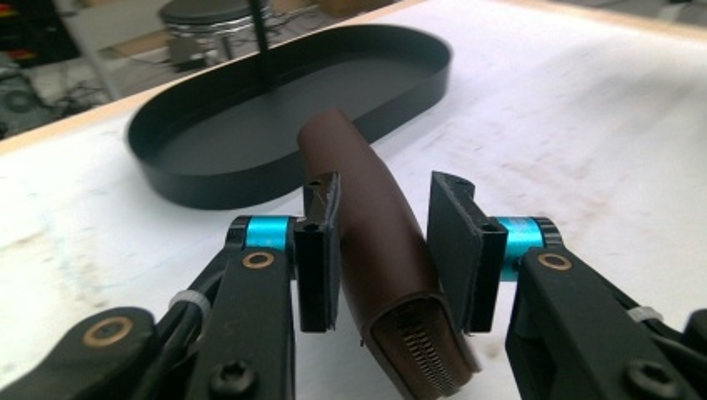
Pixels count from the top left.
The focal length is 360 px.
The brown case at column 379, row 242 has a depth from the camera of 119 mm.
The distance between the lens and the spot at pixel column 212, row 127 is 311 mm.
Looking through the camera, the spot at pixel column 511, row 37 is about 436 mm away.
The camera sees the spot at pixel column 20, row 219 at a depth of 241 mm.
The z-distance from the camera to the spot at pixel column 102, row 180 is 267 mm.
